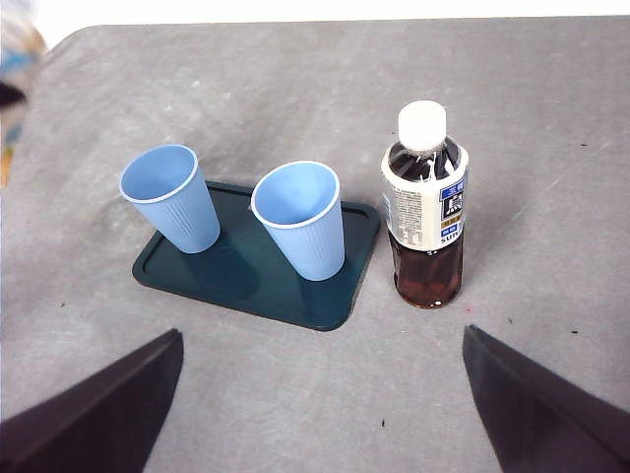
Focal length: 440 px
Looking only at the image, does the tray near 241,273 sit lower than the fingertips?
No.
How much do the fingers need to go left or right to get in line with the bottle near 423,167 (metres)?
It's 0.067m to the right.
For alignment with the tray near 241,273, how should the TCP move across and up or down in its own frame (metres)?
It's 0.091m to the left and 0.146m down in the gripper's frame.
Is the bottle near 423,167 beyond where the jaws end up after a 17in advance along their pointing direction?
no
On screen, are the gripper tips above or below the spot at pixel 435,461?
In the image, the gripper tips are above the spot at pixel 435,461.
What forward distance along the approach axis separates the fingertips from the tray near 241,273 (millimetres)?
340mm.
